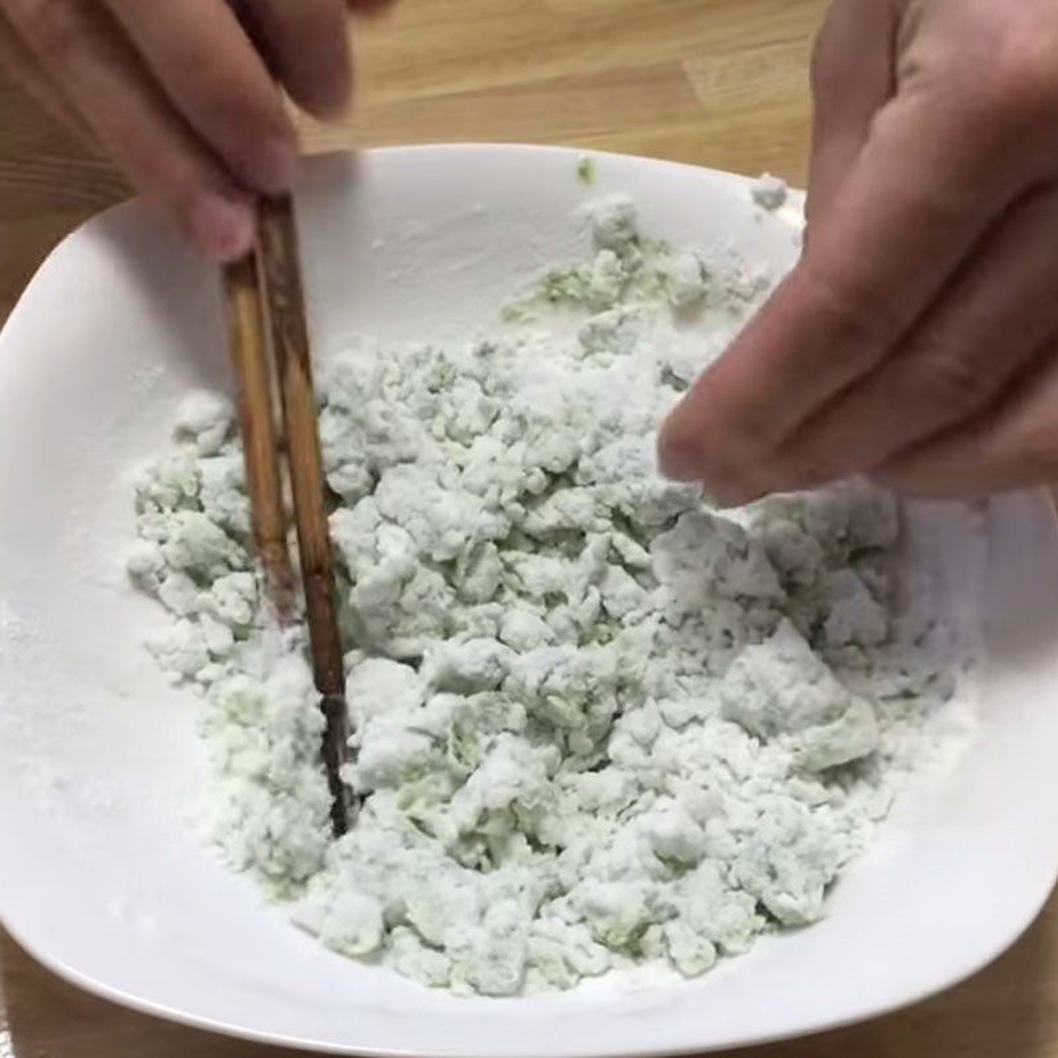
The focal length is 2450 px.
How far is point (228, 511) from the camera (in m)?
0.54
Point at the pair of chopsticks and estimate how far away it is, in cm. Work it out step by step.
Pixel: (298, 445)
Opposite edges: (261, 206), (340, 831)
Apparent size = sqrt((340 - 261)^2 + (831 - 206)^2) = 630 px
Physical size: about 13.5 cm
Distance from the camera = focal length * physical size / apparent size = 2450 * 13.5 / 630 = 52.5 cm
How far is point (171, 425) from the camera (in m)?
0.55
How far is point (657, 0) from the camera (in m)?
0.66
